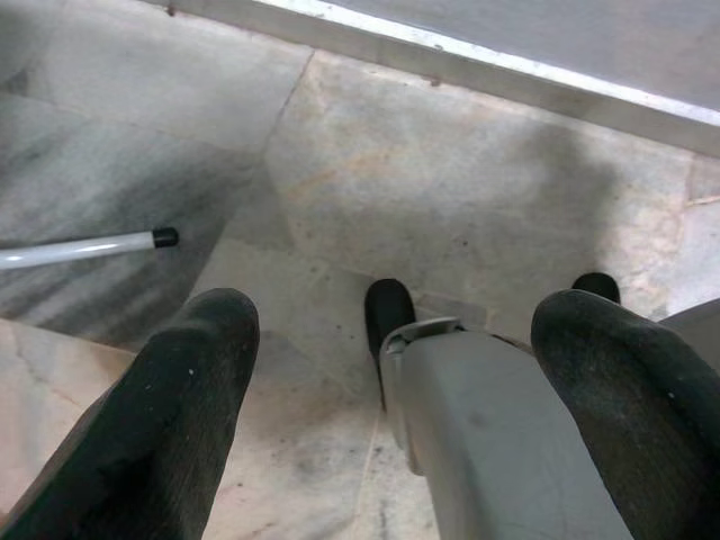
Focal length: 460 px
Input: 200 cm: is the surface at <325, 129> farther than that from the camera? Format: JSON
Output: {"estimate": false}
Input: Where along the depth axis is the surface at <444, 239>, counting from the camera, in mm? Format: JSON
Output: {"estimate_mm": 647}
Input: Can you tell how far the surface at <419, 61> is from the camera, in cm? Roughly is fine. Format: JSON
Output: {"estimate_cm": 60}
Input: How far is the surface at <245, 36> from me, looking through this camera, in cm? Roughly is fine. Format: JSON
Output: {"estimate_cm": 63}
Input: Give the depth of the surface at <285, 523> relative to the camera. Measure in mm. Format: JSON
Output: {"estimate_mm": 670}
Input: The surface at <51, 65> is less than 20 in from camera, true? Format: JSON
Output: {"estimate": false}
